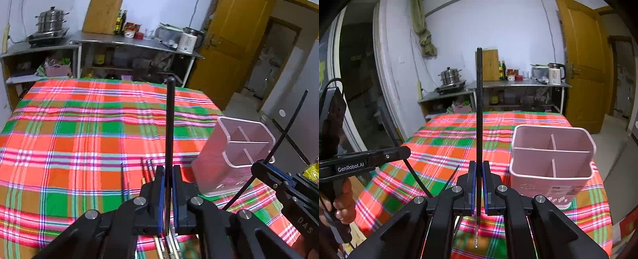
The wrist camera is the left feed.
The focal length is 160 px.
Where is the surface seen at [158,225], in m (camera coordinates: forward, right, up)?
(0.065, -0.001, -0.046)

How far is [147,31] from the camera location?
1368 mm

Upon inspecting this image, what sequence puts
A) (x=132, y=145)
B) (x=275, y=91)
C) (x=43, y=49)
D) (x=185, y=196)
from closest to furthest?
1. (x=185, y=196)
2. (x=132, y=145)
3. (x=43, y=49)
4. (x=275, y=91)

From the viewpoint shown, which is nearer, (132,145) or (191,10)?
(132,145)

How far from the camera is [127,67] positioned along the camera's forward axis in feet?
4.918

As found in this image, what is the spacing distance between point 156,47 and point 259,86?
132.22 inches

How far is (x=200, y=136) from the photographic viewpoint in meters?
0.444

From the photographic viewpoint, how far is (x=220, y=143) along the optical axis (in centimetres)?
26.0

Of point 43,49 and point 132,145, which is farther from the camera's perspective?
point 43,49

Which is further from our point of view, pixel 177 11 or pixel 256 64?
pixel 256 64

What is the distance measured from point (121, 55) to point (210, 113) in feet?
4.020

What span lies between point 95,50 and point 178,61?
0.888 metres

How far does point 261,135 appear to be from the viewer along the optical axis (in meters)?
0.313

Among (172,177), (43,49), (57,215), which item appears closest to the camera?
(172,177)

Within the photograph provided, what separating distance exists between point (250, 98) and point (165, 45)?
2.808m

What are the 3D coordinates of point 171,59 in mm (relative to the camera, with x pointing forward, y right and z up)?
(1629, 129, 779)

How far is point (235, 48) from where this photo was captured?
1471 mm

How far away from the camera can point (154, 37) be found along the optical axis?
145.5 cm

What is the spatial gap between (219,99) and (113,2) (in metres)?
1.745

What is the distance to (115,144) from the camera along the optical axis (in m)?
0.342

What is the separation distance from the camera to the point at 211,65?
1544 mm

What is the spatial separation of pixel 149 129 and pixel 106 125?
4.34 inches

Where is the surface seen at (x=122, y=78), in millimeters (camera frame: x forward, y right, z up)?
(1446, -362, 492)
